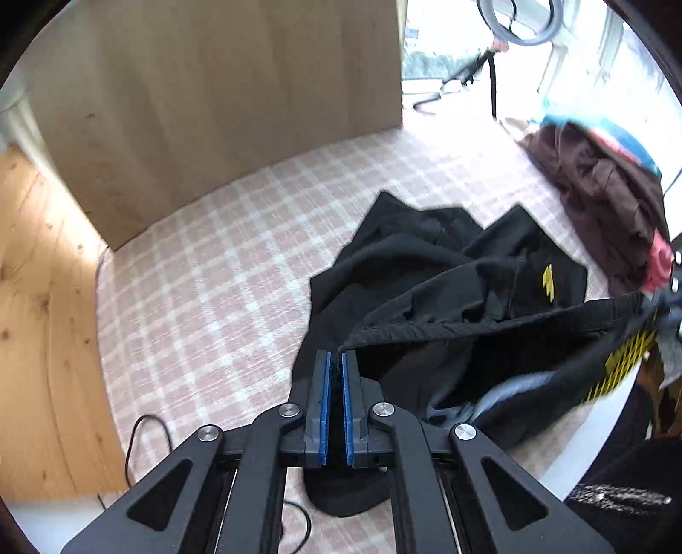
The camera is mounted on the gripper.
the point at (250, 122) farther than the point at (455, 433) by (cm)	21.5
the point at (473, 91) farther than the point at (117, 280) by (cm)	23.1
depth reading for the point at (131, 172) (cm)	23.5
